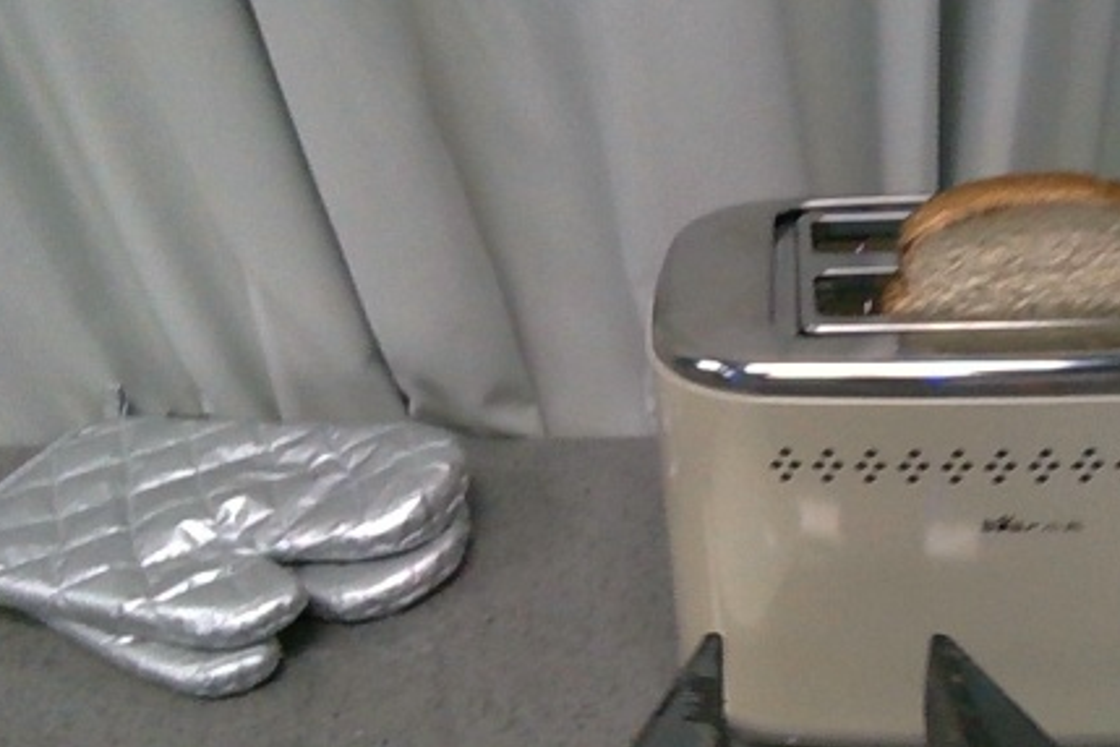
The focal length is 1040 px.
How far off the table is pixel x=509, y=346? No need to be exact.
6 cm
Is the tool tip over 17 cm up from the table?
Yes
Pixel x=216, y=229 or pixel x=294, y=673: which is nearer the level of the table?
Pixel x=294, y=673
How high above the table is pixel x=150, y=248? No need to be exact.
13 cm
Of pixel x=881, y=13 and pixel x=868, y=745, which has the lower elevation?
Pixel x=868, y=745
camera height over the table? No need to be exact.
33 cm
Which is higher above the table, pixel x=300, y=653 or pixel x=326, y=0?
Pixel x=326, y=0
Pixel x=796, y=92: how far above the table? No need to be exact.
20 cm
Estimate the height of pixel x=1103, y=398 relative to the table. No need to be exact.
17 cm
